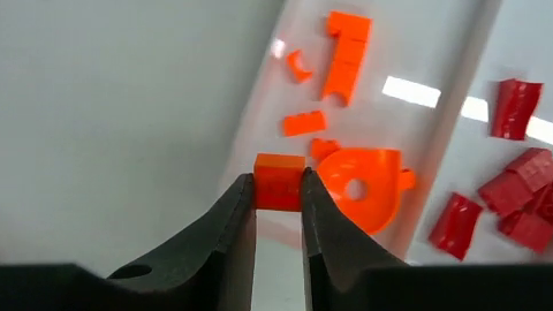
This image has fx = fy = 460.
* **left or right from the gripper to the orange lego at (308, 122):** right
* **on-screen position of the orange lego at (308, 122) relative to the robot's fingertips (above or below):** above
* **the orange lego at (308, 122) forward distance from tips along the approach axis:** 3.4 inches
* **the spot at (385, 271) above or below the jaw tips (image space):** below
